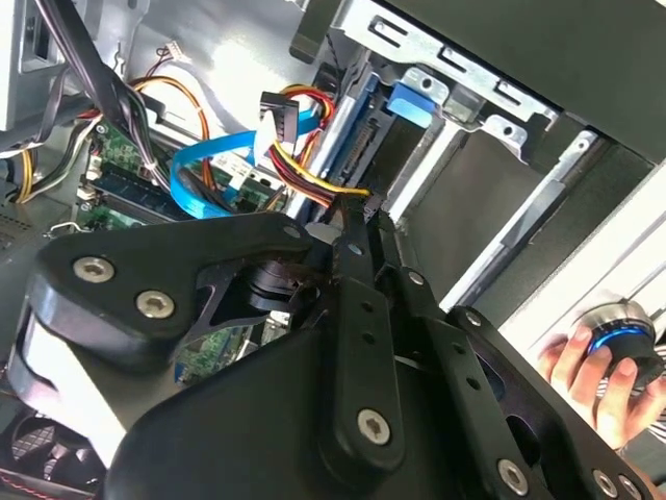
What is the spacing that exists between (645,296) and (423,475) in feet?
1.386

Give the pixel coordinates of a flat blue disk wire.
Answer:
(181, 189)

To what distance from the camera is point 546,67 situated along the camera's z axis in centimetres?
12.8

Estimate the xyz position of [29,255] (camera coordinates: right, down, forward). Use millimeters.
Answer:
(-229, 6, 311)

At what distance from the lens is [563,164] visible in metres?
0.150

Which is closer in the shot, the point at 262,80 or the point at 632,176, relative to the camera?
the point at 632,176

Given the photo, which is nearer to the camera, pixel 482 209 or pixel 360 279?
pixel 360 279

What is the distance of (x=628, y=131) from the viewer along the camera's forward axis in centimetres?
13.7

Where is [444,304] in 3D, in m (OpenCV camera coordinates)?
(0.051, 0.025, 0.185)

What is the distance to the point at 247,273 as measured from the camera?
10.7 cm

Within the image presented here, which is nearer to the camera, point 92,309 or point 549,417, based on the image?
point 92,309

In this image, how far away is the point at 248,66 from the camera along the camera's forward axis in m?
0.291

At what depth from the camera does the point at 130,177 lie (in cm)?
31.7

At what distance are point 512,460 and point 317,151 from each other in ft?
0.443

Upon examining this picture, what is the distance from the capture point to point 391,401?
0.069m

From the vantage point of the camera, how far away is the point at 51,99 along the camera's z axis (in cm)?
22.4

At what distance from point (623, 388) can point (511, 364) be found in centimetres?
33.2

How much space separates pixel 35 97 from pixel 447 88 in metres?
0.216
